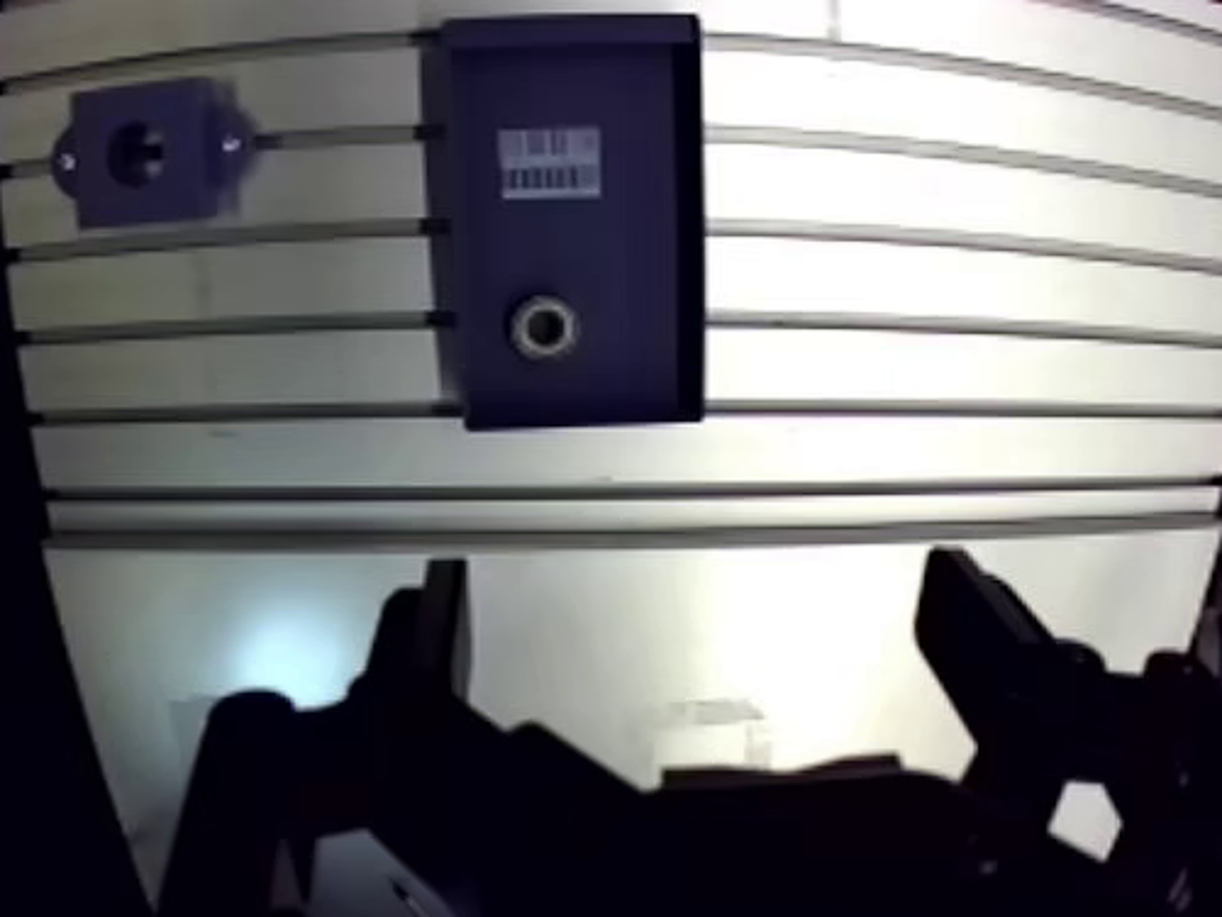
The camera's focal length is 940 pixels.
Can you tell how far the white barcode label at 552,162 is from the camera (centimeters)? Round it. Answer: 46 cm.
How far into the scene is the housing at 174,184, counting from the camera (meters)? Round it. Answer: 0.44 m.
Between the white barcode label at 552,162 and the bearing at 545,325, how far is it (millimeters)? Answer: 86 mm.
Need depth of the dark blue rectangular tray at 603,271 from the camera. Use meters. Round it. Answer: 0.48 m.
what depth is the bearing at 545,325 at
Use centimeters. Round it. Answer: 49 cm.
